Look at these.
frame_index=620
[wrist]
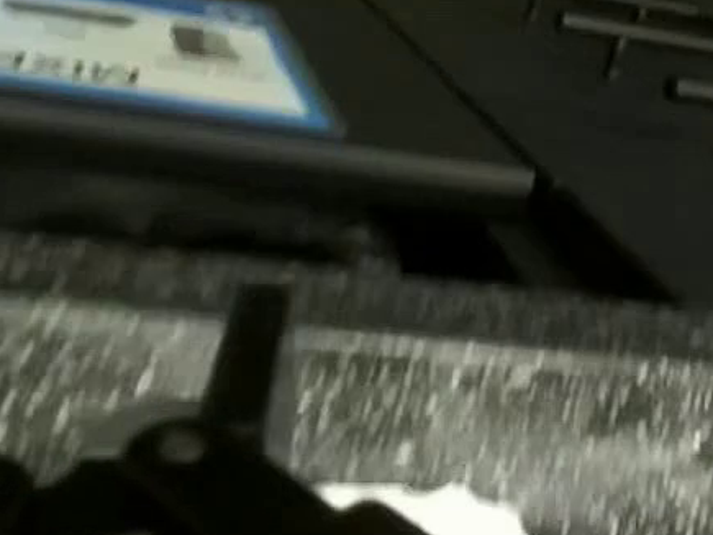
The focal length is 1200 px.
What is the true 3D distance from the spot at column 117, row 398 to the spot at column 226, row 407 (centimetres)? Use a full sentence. Going straight from the spot at column 117, row 398 to the spot at column 226, row 407 covers 14.1 centimetres.
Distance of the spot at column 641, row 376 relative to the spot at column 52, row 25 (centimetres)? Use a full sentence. A string stretched from the spot at column 52, row 25 to the spot at column 641, row 376 would measure 32.0 centimetres.
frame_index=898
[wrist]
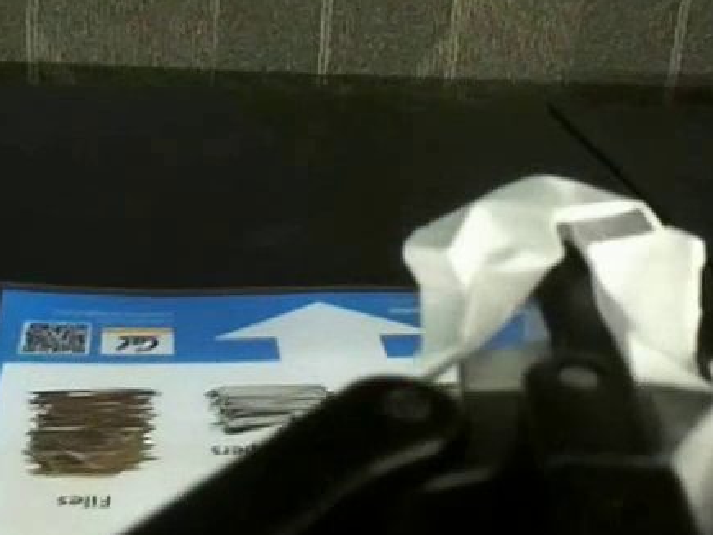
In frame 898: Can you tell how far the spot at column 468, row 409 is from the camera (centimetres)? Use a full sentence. The distance from the camera to the spot at column 468, row 409 is 12.5 centimetres.
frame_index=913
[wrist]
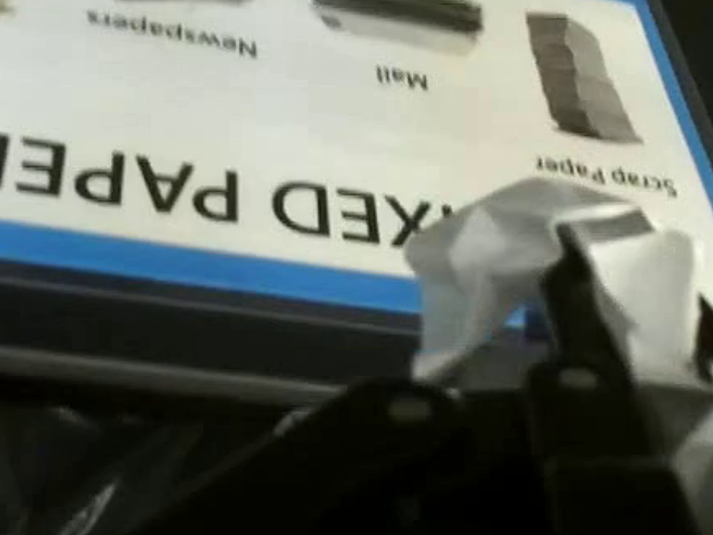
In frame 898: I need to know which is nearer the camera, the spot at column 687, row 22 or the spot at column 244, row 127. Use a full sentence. Weighing the spot at column 687, row 22 against the spot at column 244, row 127 for camera distance, the nearer is the spot at column 244, row 127.
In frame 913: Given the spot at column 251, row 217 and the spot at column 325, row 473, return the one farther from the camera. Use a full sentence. Of the spot at column 251, row 217 and the spot at column 325, row 473, the more distant from the viewpoint is the spot at column 251, row 217.
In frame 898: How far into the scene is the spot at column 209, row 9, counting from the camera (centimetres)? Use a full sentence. Along the camera's viewing axis, the spot at column 209, row 9 is 92.2 centimetres out.
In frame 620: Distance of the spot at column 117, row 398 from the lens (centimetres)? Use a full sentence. Measured from the camera, the spot at column 117, row 398 is 25.6 centimetres away.
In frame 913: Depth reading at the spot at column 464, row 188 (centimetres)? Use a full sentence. Seen from the camera, the spot at column 464, row 188 lies at a depth of 32.5 centimetres.
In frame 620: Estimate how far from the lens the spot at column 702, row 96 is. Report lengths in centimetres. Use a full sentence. The spot at column 702, row 96 is at a depth of 52.0 centimetres.
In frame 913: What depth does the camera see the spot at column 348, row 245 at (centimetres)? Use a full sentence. The camera is separated from the spot at column 348, row 245 by 29.9 centimetres.
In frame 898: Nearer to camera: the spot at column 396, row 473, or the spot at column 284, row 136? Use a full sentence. From the camera's viewpoint, the closer of the spot at column 396, row 473 and the spot at column 284, row 136 is the spot at column 396, row 473.
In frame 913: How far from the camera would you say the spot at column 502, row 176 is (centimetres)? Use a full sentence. Relative to the camera, the spot at column 502, row 176 sits at a depth of 33.3 centimetres.
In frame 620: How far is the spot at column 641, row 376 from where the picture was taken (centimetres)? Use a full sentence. The camera's distance to the spot at column 641, row 376 comes out to 27.9 centimetres.
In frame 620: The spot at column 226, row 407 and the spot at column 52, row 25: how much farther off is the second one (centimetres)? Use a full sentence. Relative to the spot at column 226, row 407, the spot at column 52, row 25 is further back by 38.1 centimetres.
